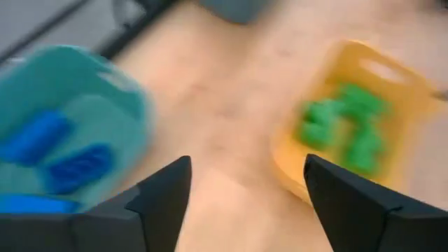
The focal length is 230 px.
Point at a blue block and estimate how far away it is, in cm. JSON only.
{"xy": [25, 148], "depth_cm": 24.0}
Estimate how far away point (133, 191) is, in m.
0.070
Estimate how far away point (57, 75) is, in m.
0.256
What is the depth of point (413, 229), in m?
0.049
